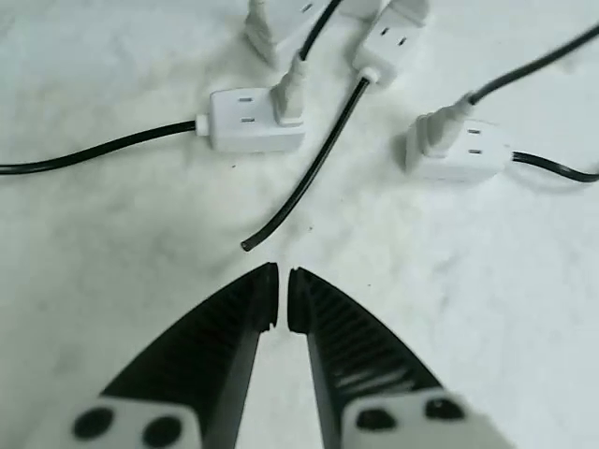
The distance from the camera to the white plug near column 291, row 86 is 8.0 in.
From where the picture was taken, the point at column 153, row 197 is about 8.7 in away.
The distance from the camera to the point at column 138, row 123 is 9.2 in.
In the depth comparison of the point at column 98, row 281 and the point at column 357, row 164, the closer one is the point at column 98, row 281.
Depth comparison of the point at column 519, row 144 and the point at column 296, row 310: the farther is the point at column 519, row 144.
The point at column 266, row 140 lies at roughly 8.9 in from the camera.
